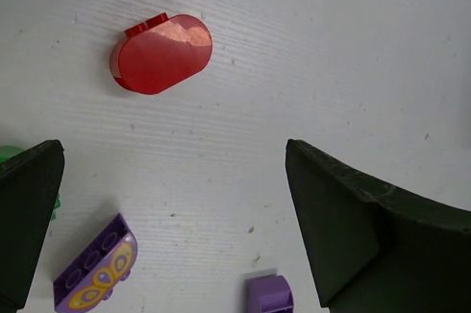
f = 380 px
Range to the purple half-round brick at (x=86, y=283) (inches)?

8.9 inches

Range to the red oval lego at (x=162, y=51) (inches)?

9.1 inches

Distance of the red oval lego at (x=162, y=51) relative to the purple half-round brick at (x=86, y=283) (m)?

0.149 metres

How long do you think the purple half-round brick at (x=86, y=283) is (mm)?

62 millimetres

